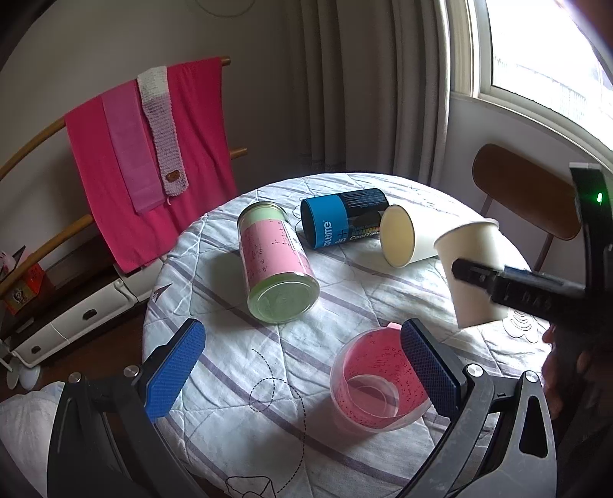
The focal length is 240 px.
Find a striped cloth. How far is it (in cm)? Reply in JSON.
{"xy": [252, 410], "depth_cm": 15.5}
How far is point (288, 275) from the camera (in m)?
0.19
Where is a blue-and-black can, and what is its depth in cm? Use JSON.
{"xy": [337, 218], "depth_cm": 27.1}
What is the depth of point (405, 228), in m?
0.24
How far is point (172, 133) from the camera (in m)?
0.76
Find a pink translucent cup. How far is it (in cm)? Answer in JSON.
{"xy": [377, 391], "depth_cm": 16.0}
